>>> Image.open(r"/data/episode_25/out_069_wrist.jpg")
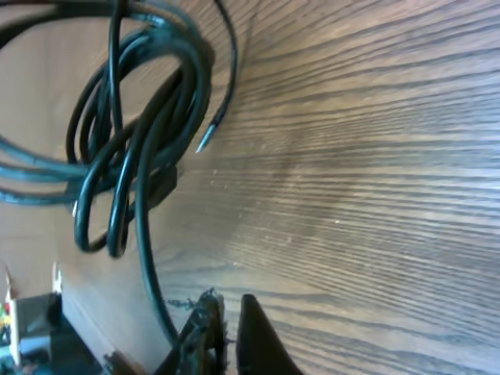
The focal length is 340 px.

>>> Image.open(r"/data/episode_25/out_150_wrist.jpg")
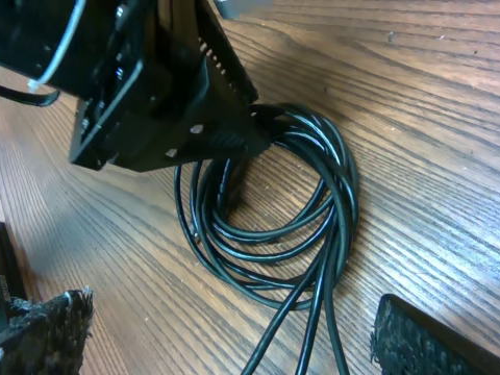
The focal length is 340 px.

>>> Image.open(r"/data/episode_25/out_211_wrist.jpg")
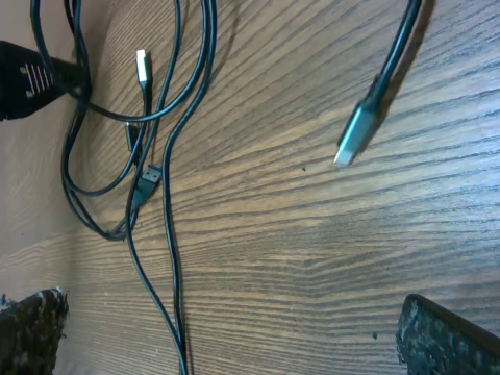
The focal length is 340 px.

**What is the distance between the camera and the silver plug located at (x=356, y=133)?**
0.161 meters.

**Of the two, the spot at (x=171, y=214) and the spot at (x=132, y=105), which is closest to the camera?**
The spot at (x=171, y=214).

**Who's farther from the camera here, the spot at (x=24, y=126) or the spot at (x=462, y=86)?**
The spot at (x=24, y=126).

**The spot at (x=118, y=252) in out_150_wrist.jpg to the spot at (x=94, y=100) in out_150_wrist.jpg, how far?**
0.189 meters.

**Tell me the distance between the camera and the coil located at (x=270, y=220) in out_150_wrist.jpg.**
0.217 meters.

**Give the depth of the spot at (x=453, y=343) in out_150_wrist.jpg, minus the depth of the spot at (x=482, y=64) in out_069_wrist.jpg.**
-0.080 meters.

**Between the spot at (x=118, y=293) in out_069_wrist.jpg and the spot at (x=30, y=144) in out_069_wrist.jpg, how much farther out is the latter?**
0.289 meters.

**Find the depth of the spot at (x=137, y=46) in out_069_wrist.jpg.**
0.170 meters.

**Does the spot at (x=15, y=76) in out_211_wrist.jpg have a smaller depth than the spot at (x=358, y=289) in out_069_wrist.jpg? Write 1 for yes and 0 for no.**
0

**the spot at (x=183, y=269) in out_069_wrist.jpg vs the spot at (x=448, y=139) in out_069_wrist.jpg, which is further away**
The spot at (x=183, y=269) in out_069_wrist.jpg.

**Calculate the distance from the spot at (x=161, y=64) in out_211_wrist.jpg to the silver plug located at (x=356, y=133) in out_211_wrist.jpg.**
0.187 meters.

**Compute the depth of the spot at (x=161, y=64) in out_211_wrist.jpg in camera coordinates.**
0.278 meters.

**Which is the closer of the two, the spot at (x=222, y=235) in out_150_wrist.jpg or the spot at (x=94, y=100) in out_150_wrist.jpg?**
The spot at (x=94, y=100) in out_150_wrist.jpg.

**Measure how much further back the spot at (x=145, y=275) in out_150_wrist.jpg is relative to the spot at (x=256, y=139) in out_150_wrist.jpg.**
0.079 meters.

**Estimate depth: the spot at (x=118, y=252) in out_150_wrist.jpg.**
0.298 meters.

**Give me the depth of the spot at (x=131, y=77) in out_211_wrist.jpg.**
0.312 meters.

